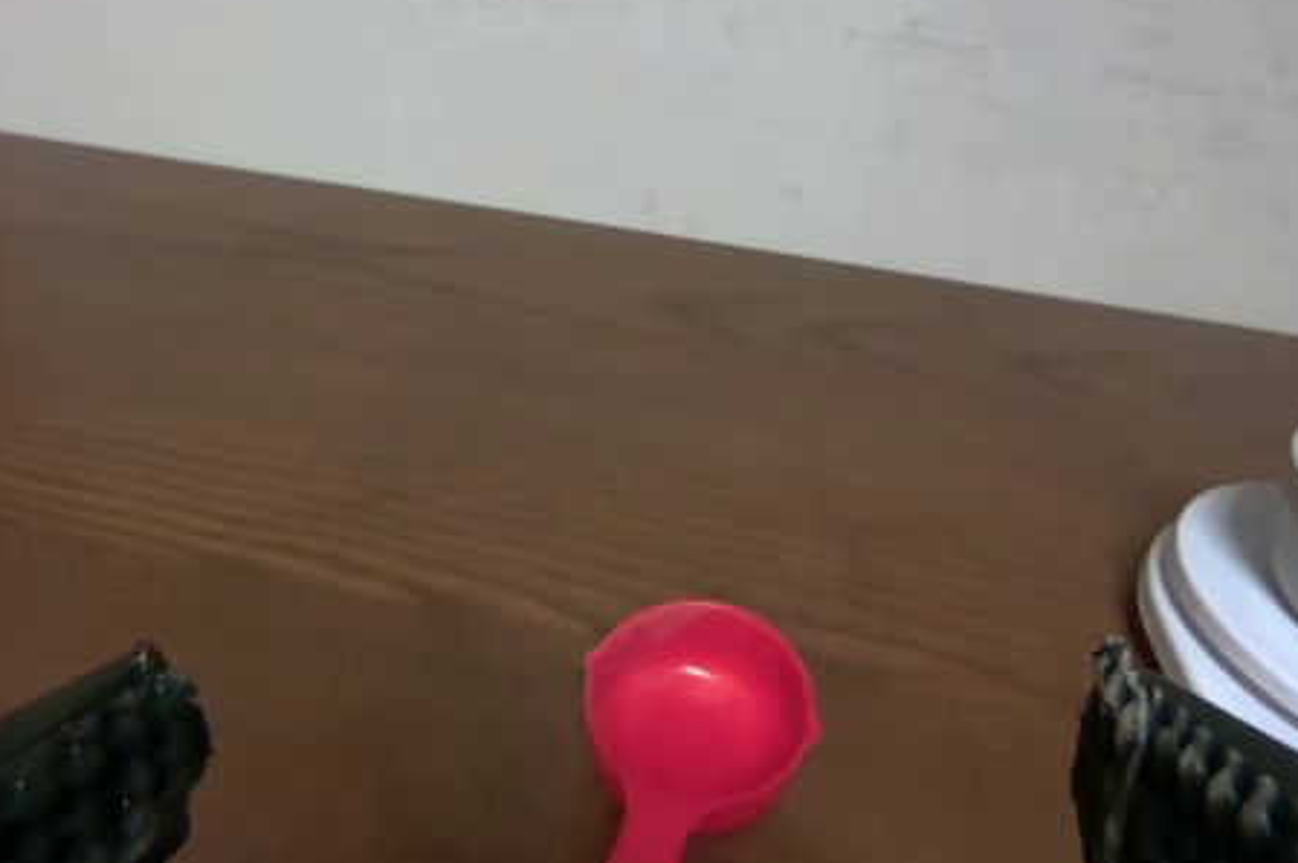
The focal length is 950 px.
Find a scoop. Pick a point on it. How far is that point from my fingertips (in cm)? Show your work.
Where the fingertips would meet: at (638, 718), depth ≈ 9.5 cm
Scoop: at (699, 716), depth ≈ 29.3 cm
Forward = object depth - fingertip depth = 29.3 - 9.5 = 19.8 cm
Right of the fingertips ≈ 1.7 cm
Down from the fingertips ≈ 6.9 cm
Total distance = √(forward² + right² + down²) = √(19.8² + 1.7² + 6.9²) = 21.0 cm
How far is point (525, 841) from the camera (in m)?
0.25
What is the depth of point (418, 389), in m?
0.43
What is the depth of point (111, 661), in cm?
28.7
